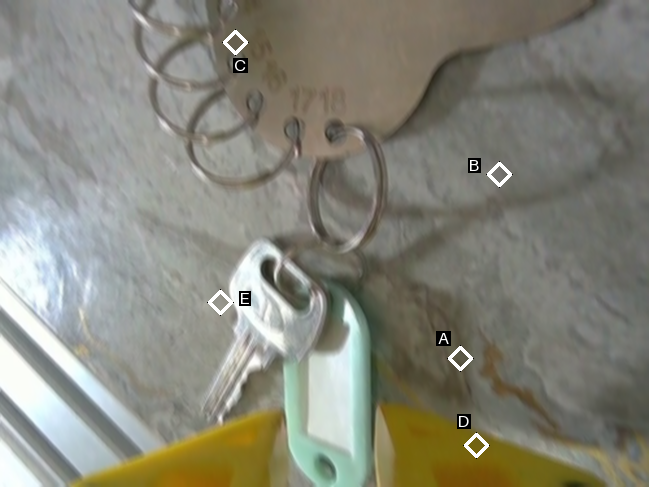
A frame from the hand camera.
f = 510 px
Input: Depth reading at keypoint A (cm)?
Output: About 9.8 centimeters
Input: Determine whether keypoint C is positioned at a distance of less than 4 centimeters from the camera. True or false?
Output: False
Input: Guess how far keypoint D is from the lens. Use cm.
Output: About 7.5 centimeters
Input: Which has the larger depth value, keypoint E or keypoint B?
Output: Keypoint E
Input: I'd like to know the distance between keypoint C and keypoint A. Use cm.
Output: About 7.7 centimeters
